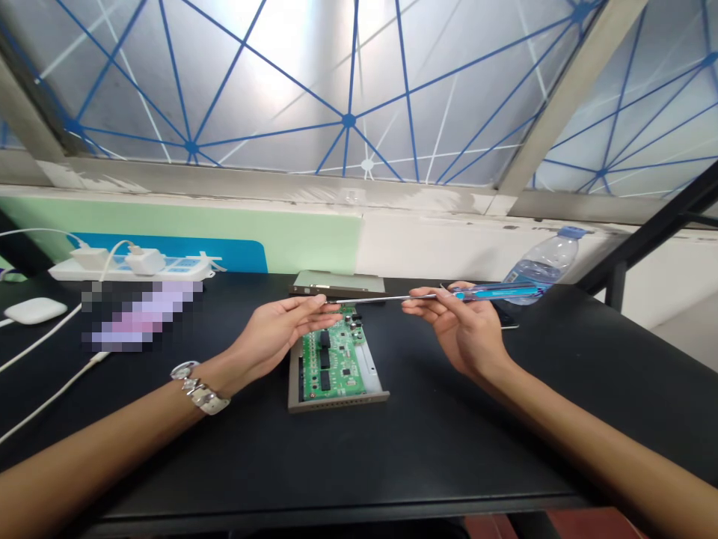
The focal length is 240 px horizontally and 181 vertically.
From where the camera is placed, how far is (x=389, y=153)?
16.68 inches

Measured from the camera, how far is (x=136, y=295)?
33.5cm

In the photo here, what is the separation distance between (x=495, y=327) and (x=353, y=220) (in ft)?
1.014

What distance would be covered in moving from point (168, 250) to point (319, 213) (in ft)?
1.052

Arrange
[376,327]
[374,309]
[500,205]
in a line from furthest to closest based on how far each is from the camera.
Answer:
[500,205]
[374,309]
[376,327]

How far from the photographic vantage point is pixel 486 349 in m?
0.234

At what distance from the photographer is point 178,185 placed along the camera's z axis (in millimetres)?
416

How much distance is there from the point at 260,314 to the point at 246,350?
5.8cm

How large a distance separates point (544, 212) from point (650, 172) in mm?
221

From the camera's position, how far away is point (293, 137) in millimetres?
391

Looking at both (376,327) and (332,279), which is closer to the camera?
(376,327)

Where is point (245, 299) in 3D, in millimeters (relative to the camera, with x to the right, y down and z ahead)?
(-221, 76, 449)

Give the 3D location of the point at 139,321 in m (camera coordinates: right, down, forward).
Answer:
(-0.326, 0.103, 0.336)

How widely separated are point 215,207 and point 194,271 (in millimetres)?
159

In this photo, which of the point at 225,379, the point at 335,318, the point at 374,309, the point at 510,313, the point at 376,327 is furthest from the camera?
the point at 510,313

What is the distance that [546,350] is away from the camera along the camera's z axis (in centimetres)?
38.2

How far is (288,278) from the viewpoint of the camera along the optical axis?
1.699 ft

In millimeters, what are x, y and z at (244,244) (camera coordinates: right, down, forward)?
(-224, -65, 448)

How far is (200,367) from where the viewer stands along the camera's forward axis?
20.4cm

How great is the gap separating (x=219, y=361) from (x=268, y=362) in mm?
48

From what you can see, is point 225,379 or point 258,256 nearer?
point 225,379

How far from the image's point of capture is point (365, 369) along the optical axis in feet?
0.969

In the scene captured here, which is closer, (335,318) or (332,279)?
(335,318)
